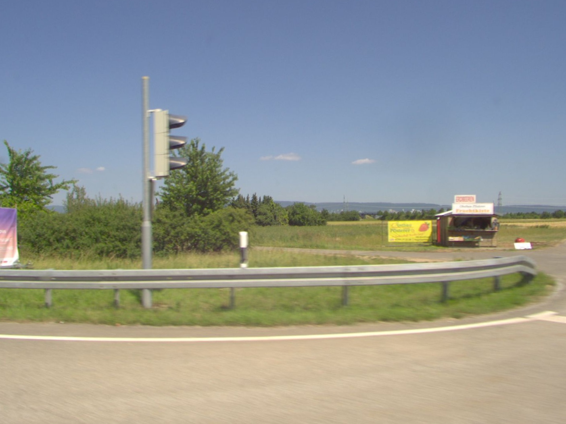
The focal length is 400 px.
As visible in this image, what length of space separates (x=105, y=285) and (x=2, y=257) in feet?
24.7

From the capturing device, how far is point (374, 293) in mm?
8644

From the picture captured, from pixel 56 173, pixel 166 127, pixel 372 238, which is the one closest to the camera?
pixel 166 127

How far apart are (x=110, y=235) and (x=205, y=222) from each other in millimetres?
4776

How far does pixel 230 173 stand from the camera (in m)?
22.8

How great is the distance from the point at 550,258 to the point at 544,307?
14173mm

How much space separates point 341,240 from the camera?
3386 cm

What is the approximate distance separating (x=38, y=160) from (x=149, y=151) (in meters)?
19.0

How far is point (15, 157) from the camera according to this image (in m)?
19.9

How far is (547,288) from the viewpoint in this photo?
356 inches

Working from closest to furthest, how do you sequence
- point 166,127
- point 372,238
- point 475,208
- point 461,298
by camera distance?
point 166,127
point 461,298
point 475,208
point 372,238

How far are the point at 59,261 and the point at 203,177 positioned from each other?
816 centimetres

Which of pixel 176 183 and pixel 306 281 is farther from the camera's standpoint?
pixel 176 183

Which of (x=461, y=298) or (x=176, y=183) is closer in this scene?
(x=461, y=298)

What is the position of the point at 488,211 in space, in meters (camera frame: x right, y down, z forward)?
(13.76, -0.01, 28.25)

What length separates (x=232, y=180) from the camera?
70.2 ft

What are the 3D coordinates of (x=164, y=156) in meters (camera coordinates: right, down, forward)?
(-2.11, -0.94, 6.85)

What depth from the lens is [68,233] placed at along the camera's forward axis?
747 inches

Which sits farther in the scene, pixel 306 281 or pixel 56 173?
pixel 56 173

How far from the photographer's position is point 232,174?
22.7 metres

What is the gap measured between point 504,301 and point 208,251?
14800mm

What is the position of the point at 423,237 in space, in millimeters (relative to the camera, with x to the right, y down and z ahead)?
(10152, 1782, 30093)

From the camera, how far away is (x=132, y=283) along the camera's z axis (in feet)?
20.3
